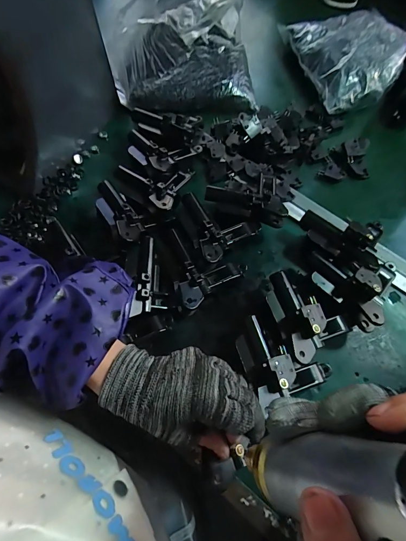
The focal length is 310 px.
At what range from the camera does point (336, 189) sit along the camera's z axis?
43.8 centimetres

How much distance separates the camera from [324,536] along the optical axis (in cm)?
9.7

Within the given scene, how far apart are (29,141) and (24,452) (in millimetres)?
384

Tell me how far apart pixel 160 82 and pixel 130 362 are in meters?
0.399

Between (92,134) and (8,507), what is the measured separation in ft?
1.442

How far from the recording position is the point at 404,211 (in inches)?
16.69

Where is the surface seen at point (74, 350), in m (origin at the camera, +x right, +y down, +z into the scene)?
(-0.093, 0.059, 0.226)

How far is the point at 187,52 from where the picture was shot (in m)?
0.458

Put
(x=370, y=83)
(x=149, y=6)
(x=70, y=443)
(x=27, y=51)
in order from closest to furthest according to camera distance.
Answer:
(x=70, y=443) → (x=27, y=51) → (x=149, y=6) → (x=370, y=83)

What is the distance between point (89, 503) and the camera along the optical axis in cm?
19.4

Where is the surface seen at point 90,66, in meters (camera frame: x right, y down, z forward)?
(-0.151, -0.274, 0.429)

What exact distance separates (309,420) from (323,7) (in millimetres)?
732

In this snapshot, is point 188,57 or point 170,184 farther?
point 188,57

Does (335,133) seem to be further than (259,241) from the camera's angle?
Yes

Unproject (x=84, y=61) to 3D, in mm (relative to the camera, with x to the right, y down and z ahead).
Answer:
(-154, -272, 416)

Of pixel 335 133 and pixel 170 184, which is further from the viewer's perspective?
pixel 335 133

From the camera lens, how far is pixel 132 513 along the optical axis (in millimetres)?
212

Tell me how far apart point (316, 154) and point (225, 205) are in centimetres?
17.1

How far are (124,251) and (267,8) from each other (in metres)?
0.578

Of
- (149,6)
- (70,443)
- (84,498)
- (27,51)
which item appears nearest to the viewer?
(84,498)

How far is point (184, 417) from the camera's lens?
0.218 meters

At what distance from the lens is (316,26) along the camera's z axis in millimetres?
507

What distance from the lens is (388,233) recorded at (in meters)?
0.412
